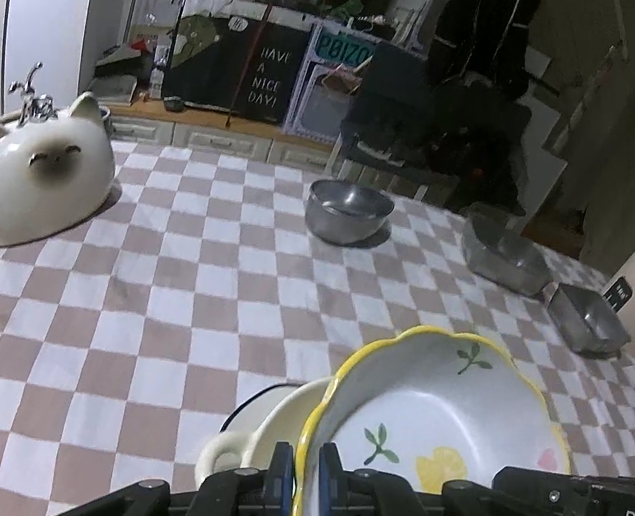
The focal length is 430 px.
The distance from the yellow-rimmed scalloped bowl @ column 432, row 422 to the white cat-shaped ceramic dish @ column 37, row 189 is 367 millimeters.
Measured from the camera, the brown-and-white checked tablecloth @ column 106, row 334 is 304 millimeters away.
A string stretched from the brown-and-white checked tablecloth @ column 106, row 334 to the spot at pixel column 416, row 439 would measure 243 millimeters.
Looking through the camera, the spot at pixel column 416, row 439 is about 182 millimeters away.
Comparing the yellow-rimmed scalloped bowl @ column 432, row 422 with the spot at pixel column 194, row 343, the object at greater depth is the spot at pixel column 194, row 343.
